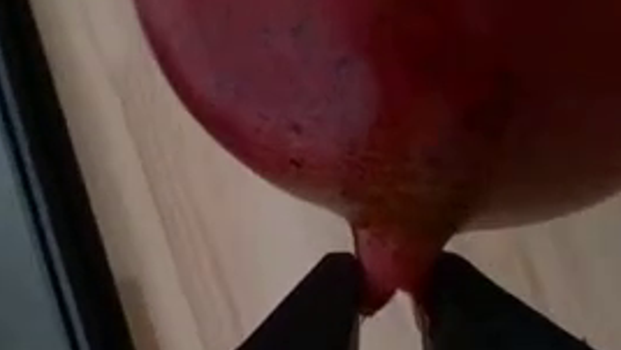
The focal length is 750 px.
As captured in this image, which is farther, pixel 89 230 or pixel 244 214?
pixel 89 230

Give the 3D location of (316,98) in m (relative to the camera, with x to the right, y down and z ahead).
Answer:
(0.001, -0.008, 0.080)

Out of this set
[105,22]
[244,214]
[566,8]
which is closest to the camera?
[566,8]

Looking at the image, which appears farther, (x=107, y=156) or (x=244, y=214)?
(x=107, y=156)

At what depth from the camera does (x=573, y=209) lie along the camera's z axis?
9.4cm

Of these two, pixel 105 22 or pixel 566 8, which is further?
pixel 105 22

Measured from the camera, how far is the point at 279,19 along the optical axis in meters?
0.078

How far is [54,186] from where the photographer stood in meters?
0.311

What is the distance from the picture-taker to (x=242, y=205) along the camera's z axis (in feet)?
0.843

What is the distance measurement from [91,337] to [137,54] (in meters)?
0.112

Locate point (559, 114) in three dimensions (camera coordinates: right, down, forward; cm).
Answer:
(2.7, -0.7, 8.0)

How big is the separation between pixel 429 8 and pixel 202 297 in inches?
8.59

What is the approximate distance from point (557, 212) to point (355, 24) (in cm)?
3.8

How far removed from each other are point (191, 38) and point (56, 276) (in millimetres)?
248

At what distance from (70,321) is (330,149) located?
25.1cm

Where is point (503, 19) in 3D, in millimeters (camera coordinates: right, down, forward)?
(19, -15, 74)

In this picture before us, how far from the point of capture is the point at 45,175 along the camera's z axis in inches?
12.18

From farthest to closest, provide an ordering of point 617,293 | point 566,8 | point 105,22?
point 105,22 → point 617,293 → point 566,8

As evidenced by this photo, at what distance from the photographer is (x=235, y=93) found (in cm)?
8.4

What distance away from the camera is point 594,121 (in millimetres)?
82

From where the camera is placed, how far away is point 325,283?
3.65 inches

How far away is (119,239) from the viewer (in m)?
0.304

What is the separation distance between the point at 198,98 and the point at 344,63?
2.0cm
